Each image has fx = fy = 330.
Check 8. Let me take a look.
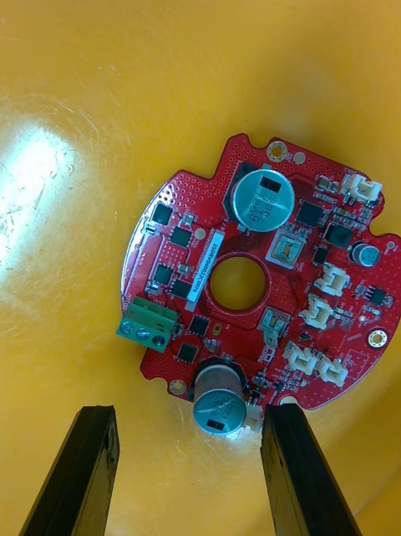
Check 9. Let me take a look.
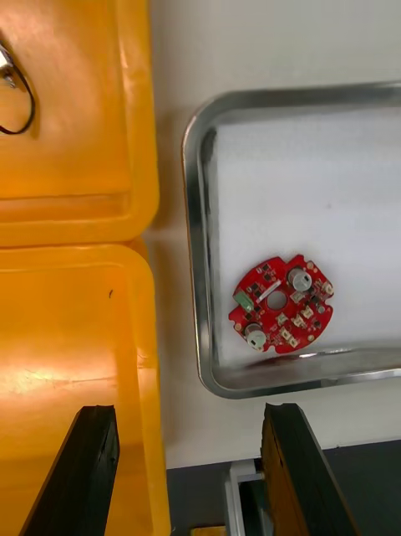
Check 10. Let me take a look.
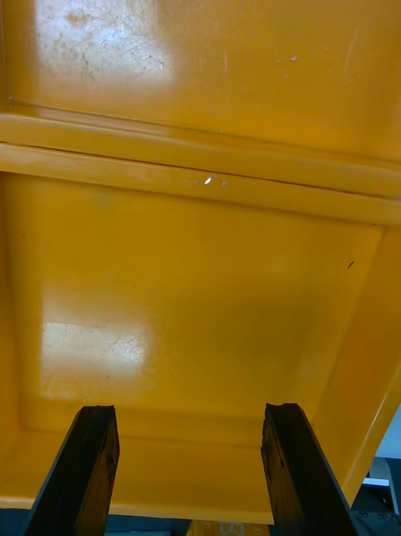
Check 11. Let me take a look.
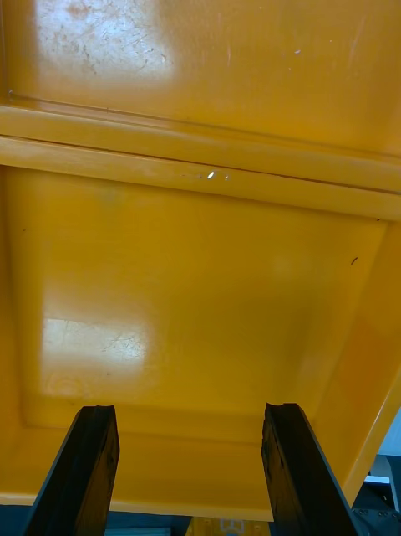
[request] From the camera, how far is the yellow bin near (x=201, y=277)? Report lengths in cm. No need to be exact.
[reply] 28 cm
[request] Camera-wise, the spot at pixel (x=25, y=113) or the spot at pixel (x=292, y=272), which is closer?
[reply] The spot at pixel (x=25, y=113)
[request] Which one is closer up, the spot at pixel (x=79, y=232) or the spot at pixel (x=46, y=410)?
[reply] The spot at pixel (x=79, y=232)
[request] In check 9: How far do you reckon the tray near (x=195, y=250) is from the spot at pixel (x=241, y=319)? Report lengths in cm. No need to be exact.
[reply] 9 cm
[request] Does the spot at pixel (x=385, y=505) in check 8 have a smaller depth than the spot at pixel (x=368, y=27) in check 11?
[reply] Yep
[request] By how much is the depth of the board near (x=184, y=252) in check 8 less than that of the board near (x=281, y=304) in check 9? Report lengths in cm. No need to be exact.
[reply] 19 cm
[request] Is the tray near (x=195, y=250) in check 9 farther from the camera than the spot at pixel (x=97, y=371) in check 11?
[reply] Nope
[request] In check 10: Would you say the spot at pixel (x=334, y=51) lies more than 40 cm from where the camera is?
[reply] Nope
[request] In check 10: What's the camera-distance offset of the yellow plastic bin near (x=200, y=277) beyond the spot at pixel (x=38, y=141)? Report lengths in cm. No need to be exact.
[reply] 10 cm
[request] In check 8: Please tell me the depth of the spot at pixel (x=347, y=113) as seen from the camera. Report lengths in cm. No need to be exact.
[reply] 10 cm
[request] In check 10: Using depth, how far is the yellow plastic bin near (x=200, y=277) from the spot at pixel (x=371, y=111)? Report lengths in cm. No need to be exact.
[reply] 18 cm
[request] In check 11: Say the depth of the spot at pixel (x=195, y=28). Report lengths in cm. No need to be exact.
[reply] 21 cm
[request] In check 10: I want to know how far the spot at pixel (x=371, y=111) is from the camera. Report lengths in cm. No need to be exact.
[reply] 23 cm
